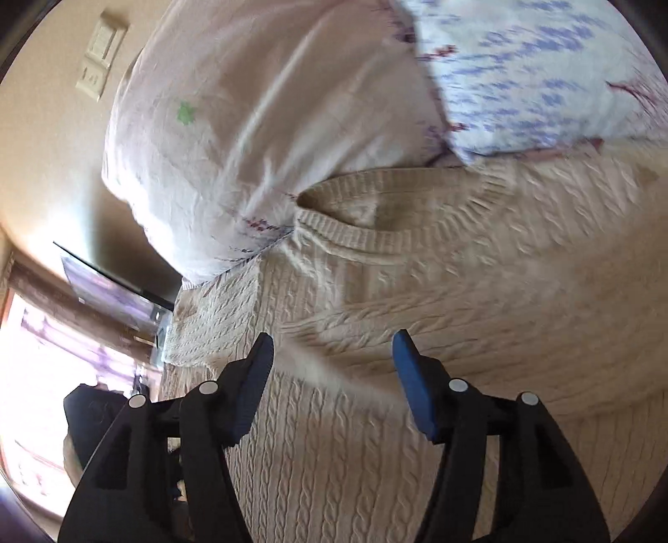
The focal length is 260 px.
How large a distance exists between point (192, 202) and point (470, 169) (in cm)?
27.4

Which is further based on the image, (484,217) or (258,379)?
(484,217)

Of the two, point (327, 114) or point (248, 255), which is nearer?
point (327, 114)

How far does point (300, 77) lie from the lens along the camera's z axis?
0.178 metres

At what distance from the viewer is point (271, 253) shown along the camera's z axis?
11.66 inches

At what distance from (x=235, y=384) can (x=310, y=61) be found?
243 millimetres

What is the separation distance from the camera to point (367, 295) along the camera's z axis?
0.209 m

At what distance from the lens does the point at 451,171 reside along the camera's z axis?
19.9 cm

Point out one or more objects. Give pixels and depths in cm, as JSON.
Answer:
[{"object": "neckline", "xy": [376, 226], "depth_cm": 23.1}, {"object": "folded sleeve", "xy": [376, 330], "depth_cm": 18.9}]

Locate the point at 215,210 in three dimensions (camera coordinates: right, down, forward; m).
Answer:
(-0.123, -0.065, 0.246)

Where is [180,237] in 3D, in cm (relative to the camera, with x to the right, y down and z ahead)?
(-18.9, -4.4, 27.8)

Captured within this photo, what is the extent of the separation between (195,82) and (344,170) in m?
0.177

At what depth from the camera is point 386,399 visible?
0.155 metres

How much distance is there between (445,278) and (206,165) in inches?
9.46

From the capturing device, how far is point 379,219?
9.06 inches

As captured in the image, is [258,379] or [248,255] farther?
[248,255]

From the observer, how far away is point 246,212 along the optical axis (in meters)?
0.246

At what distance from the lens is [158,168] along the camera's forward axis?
22.7 centimetres
